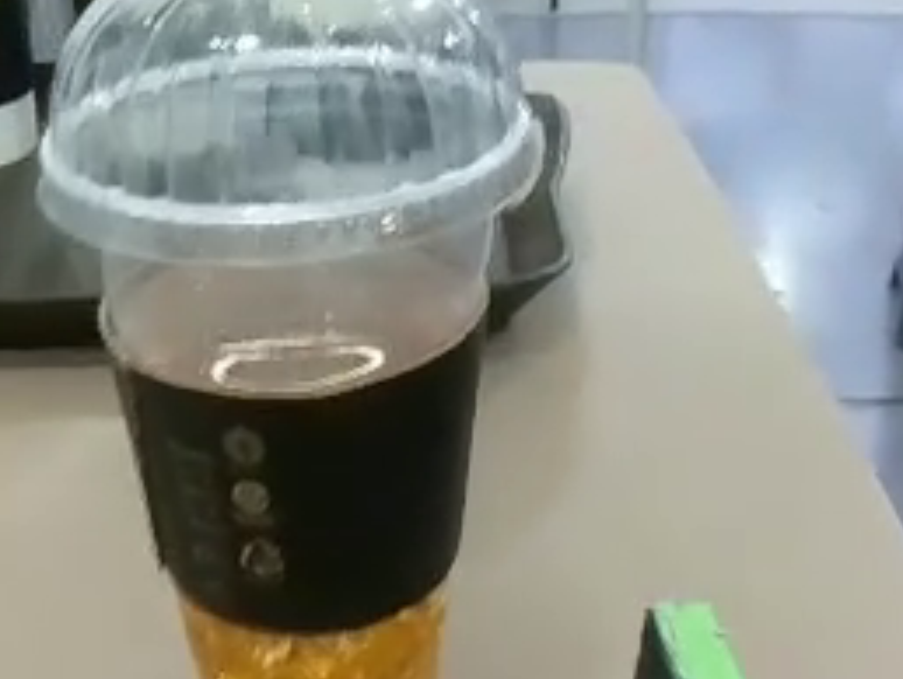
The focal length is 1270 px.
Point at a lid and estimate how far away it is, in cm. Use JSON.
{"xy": [271, 99], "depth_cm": 19.9}
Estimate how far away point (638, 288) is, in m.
0.47
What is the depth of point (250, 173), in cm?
20.0
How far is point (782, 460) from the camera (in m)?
0.37
